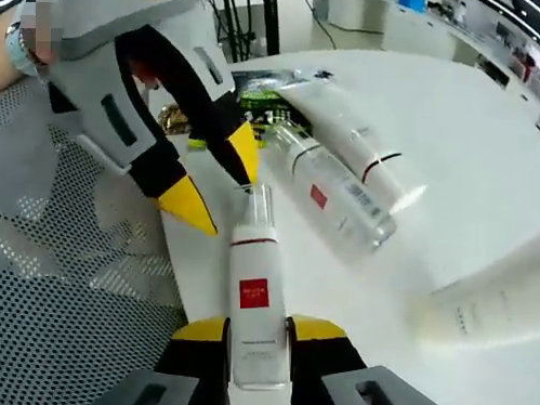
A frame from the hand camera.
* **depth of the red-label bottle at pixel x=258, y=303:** 107 mm
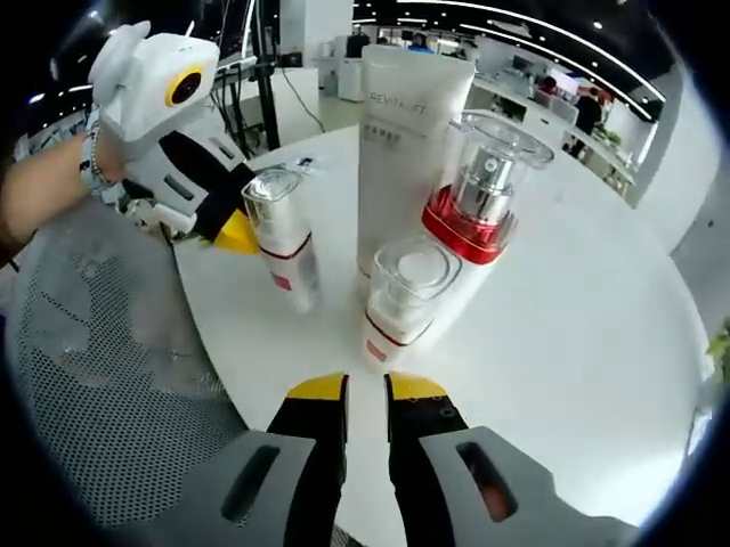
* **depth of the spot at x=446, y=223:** 92 mm
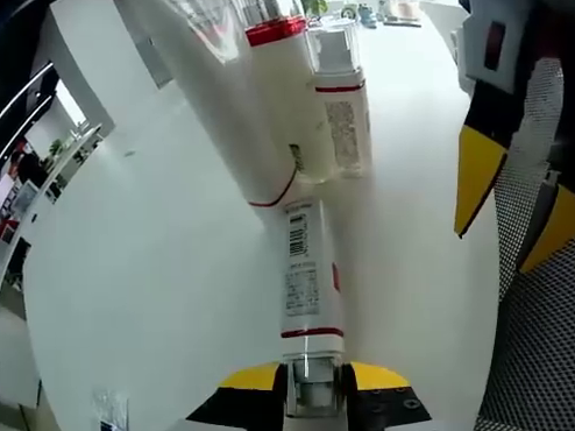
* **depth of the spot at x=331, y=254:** 133 mm
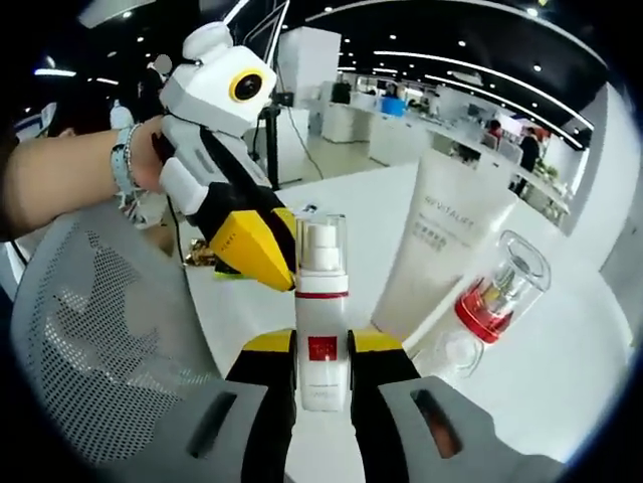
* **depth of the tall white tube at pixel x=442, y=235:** 107 mm
